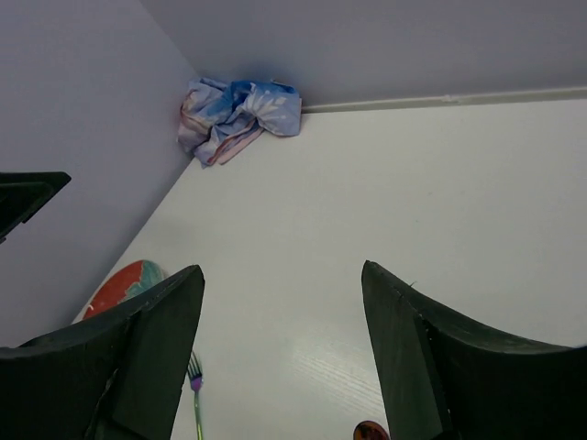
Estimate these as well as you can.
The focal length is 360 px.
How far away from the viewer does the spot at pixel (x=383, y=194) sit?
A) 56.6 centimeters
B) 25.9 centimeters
A) 56.6 centimeters
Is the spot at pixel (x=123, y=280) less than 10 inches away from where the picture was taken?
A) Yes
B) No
B) No
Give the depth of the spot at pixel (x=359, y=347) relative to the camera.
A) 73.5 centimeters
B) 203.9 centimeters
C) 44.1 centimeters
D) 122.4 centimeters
C) 44.1 centimeters
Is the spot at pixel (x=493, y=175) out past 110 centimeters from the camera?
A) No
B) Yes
A) No
